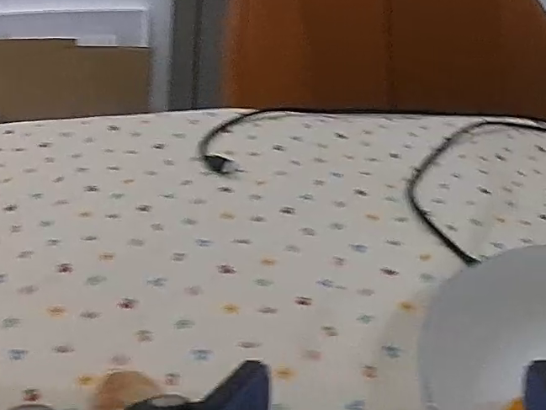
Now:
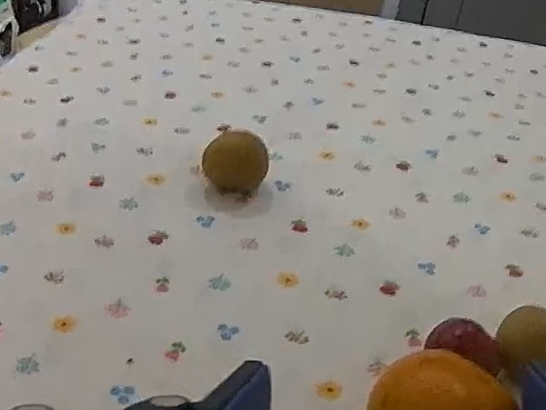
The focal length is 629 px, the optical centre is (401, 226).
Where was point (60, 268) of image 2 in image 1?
out of view
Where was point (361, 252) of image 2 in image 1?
out of view
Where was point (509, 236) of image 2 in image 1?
[40, 356]
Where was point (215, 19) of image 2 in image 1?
out of view
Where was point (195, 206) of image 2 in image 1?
out of view
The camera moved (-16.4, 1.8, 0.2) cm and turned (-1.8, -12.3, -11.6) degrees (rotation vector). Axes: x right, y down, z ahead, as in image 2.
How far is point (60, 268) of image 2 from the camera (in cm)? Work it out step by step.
In image 1: out of view, so can't triangulate
Depth ≈ 20.2 cm
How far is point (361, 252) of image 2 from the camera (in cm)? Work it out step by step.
In image 1: out of view, so can't triangulate
Depth ≈ 24.8 cm
